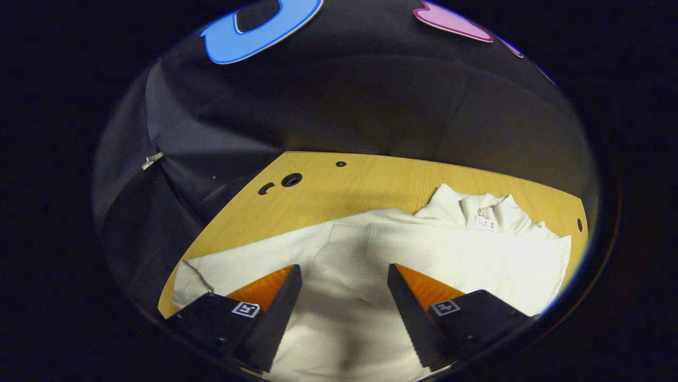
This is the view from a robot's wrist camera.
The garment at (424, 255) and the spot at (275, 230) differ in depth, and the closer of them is the garment at (424, 255).
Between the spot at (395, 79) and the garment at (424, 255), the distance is 0.31 m.
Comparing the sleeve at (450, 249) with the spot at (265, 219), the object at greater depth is the spot at (265, 219).
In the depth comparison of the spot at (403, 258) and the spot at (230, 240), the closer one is the spot at (403, 258).
